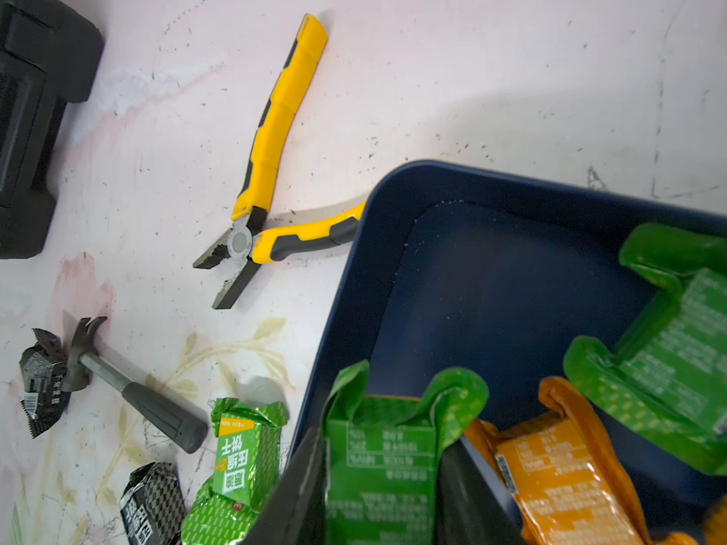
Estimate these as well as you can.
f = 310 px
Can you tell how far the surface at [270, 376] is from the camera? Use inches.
7.8 in
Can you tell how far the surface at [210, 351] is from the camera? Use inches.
8.8 in
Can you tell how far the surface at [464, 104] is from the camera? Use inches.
6.0 in
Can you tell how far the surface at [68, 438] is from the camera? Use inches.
11.7 in
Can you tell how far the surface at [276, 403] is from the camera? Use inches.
7.3 in
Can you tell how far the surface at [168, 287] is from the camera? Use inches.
9.7 in
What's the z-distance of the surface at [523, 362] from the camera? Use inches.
5.2 in
